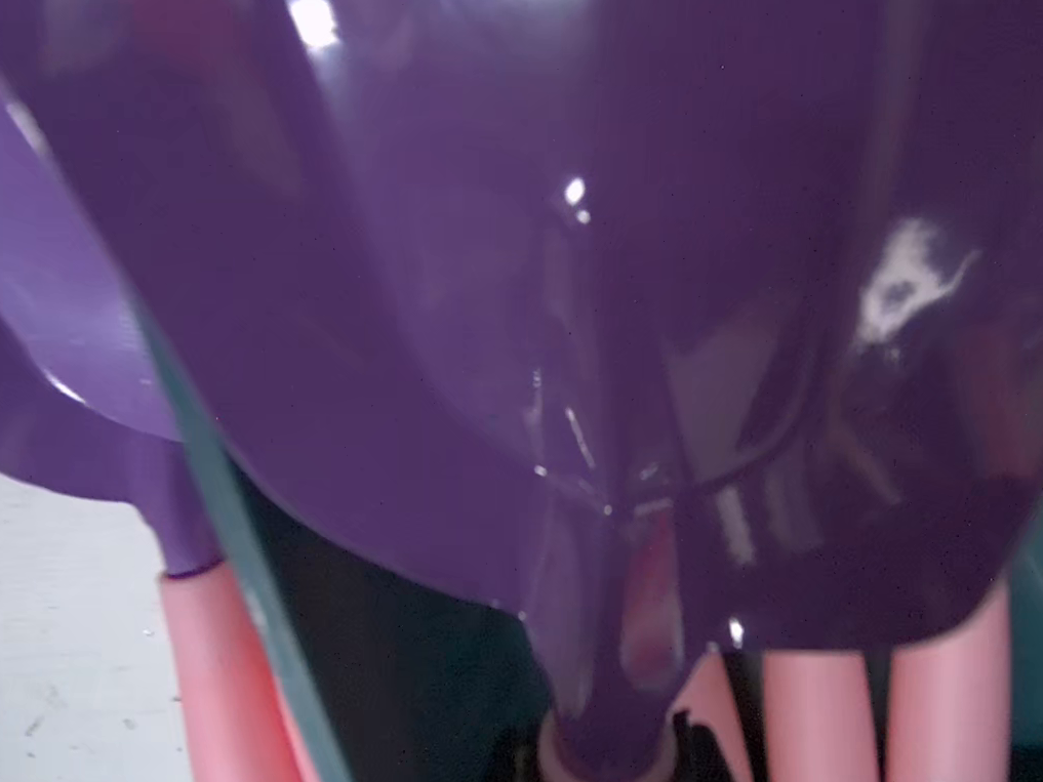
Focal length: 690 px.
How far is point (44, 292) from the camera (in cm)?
12.2
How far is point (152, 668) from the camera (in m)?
0.191
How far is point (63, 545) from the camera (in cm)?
17.9
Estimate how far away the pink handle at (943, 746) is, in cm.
14.4
